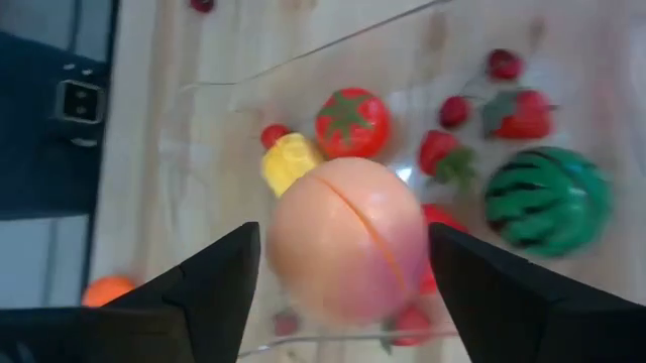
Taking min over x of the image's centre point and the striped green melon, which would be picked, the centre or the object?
The centre.
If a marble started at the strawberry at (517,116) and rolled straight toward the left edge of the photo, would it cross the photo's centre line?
Yes.
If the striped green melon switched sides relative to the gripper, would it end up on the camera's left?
Yes.
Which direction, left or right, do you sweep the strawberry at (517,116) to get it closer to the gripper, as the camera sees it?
Left.
